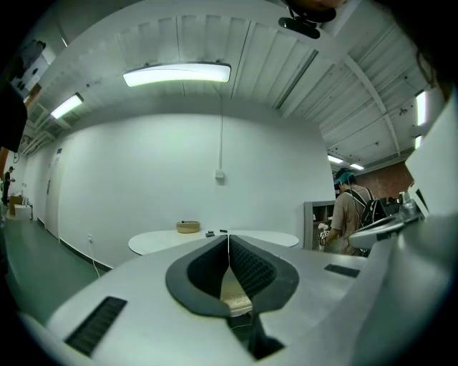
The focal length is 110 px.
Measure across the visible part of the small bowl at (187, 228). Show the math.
True size ~ 21.9 cm
Opposite edges: (176, 227), (200, 227)
Size in pixels = 200 - 176 = 24 px
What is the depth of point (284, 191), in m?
1.301
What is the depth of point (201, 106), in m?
1.385
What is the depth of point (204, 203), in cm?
111.1
